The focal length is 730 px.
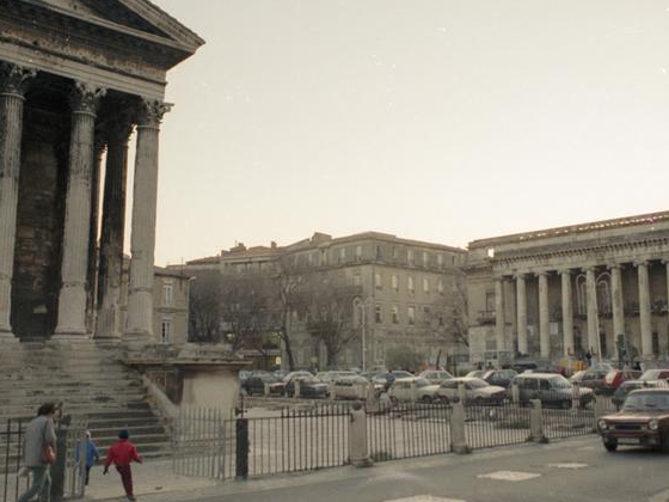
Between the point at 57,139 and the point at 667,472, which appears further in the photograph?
the point at 57,139

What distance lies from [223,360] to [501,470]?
9179 mm

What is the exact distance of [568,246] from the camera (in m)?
70.0

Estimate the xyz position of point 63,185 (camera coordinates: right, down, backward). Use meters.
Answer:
(-9.98, -2.41, -27.37)

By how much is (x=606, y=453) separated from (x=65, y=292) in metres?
15.8

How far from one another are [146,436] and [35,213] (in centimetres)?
1281

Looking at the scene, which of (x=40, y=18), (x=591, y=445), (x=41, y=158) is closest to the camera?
(x=591, y=445)

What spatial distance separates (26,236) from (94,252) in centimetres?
262

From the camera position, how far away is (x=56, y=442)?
36.5 ft

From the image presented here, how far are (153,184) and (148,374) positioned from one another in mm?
6845

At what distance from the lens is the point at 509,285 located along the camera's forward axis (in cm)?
7543

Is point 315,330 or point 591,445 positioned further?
point 315,330

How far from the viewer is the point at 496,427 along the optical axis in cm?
2076

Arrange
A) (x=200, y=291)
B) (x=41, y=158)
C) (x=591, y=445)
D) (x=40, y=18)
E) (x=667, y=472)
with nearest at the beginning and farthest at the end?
(x=667, y=472) < (x=591, y=445) < (x=40, y=18) < (x=41, y=158) < (x=200, y=291)

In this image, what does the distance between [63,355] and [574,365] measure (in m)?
43.0

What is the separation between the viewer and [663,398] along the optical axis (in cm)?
1726

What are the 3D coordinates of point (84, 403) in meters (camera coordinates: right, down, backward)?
(-6.08, 3.71, -18.05)

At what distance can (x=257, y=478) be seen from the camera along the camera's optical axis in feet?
43.1

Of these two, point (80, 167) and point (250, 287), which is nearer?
point (80, 167)

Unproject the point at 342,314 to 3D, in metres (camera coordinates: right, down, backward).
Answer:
(0.79, 6.32, -72.49)

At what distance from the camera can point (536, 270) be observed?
7180cm

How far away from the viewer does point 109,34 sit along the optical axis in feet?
76.4

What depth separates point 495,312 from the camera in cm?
7637
